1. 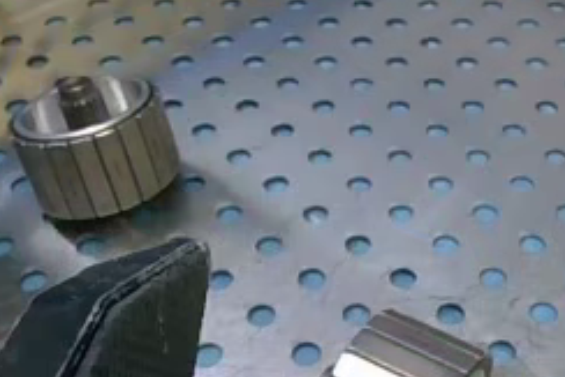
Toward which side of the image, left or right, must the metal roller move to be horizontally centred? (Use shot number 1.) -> right
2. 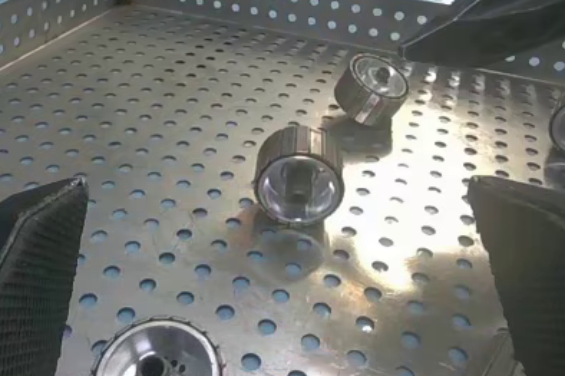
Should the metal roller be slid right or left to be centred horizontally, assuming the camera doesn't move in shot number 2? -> left
